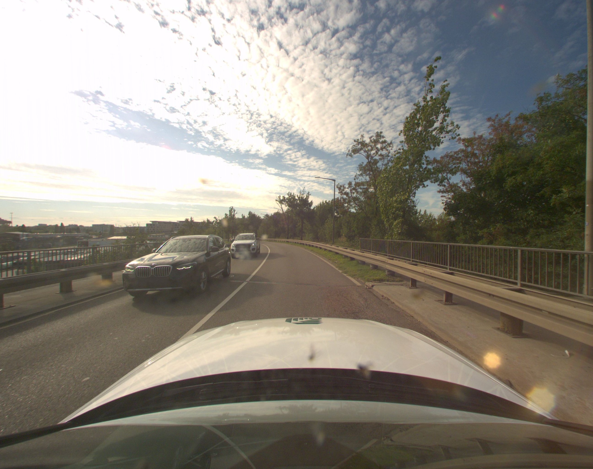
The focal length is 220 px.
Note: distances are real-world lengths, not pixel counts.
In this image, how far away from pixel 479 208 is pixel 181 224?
5788cm

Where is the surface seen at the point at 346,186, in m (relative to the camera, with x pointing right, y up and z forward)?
(3.95, 3.96, 19.20)

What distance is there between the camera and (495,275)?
6522 mm

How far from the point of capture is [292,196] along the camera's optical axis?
114 ft

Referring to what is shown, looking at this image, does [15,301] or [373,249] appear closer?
[15,301]

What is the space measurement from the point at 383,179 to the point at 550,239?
7674 millimetres

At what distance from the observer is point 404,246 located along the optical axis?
11.3 meters

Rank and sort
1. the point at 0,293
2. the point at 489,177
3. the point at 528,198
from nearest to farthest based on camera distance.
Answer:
1. the point at 0,293
2. the point at 528,198
3. the point at 489,177

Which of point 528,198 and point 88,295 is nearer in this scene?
point 88,295

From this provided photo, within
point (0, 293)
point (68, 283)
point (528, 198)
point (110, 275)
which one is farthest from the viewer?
point (528, 198)

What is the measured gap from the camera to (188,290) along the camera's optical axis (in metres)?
5.79

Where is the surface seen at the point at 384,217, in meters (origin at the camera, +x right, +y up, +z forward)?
(5.47, 0.99, 14.44)

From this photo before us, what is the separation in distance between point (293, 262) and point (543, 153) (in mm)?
10465

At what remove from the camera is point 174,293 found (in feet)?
18.2

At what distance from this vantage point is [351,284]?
6662 millimetres

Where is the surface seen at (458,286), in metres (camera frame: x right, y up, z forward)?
(2.62, -0.87, 3.69)

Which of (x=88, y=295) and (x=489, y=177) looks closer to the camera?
(x=88, y=295)

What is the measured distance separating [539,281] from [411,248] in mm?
5812

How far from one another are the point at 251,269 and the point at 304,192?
1014 inches

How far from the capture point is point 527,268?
21.6 ft

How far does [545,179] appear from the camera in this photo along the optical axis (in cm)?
857

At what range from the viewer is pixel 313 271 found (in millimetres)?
9232

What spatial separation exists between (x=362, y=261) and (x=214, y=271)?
587 centimetres
